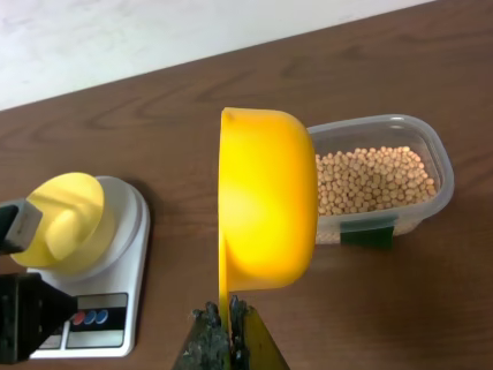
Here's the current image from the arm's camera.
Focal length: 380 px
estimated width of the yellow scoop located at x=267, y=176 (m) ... 0.027
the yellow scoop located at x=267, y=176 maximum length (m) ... 0.052
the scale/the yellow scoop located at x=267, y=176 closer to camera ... yellow scoop
